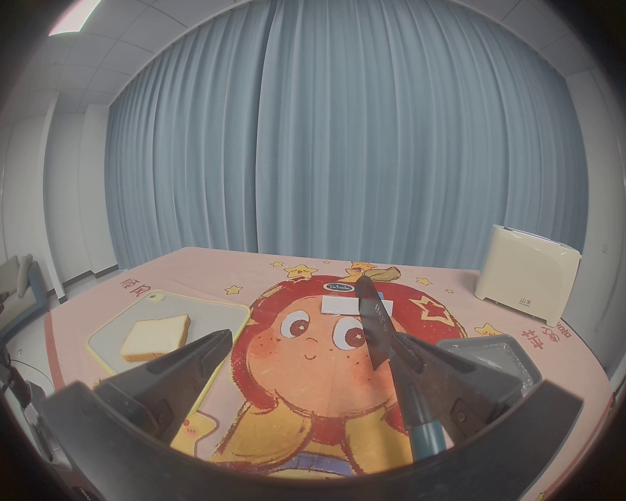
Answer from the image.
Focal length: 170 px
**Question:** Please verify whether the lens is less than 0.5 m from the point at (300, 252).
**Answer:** Nope.

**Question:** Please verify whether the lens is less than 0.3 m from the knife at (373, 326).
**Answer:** Yep.

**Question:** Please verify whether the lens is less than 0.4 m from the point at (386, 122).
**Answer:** Nope.

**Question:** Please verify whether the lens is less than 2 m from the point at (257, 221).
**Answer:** Yep.

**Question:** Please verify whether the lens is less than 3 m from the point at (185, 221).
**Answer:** Yep.

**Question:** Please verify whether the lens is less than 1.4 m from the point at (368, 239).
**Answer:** Yep.

